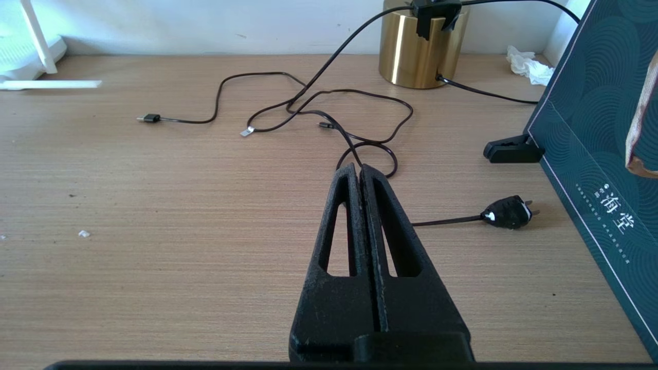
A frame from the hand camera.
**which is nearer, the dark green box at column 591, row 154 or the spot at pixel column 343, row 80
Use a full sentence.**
Of the two, the dark green box at column 591, row 154 and the spot at pixel column 343, row 80, the one nearest the camera is the dark green box at column 591, row 154.

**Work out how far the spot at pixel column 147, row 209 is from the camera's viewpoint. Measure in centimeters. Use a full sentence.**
The range from the camera to the spot at pixel column 147, row 209 is 35.2 centimeters.

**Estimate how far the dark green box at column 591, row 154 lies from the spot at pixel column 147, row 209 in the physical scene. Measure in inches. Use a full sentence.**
The spot at pixel column 147, row 209 and the dark green box at column 591, row 154 are 17.6 inches apart.

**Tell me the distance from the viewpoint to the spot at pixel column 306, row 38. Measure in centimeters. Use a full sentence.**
The camera is separated from the spot at pixel column 306, row 38 by 56.5 centimeters.

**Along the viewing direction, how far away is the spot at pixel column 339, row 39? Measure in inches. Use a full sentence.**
The camera sees the spot at pixel column 339, row 39 at a depth of 22.3 inches.

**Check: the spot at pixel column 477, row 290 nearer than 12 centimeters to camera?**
no

